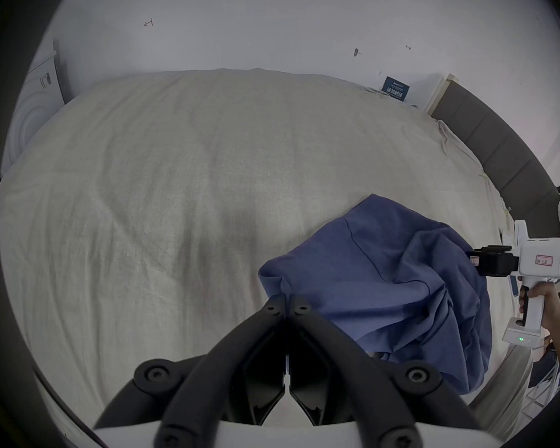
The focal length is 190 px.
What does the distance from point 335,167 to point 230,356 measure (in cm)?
32.2

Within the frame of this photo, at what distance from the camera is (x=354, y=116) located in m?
0.46

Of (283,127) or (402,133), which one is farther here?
(402,133)

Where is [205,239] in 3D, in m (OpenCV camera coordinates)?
(-0.087, 0.019, 0.213)

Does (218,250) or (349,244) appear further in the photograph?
(349,244)

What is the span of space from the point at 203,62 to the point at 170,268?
917 mm

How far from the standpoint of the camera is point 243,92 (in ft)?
1.45

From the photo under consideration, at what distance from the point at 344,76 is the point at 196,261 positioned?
3.343ft

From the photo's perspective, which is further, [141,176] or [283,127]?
[283,127]

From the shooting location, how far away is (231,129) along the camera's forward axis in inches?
12.89

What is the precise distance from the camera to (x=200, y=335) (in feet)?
0.53

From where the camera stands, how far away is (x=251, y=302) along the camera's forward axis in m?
0.19

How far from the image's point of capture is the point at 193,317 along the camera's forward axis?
168 mm

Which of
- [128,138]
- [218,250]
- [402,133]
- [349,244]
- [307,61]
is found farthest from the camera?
[307,61]

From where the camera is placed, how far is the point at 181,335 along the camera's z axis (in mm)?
156

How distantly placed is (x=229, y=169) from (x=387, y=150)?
374mm

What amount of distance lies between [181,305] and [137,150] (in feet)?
0.93

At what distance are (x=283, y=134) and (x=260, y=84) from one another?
0.32m

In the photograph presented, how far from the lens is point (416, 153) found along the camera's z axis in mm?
426

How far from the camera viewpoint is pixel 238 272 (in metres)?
0.20

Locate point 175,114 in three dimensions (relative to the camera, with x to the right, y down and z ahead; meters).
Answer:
(-0.237, -0.240, 0.337)

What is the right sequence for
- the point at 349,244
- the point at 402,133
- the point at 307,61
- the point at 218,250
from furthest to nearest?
the point at 307,61
the point at 402,133
the point at 349,244
the point at 218,250

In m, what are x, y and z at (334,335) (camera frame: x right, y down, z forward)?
(0.022, 0.046, 0.068)
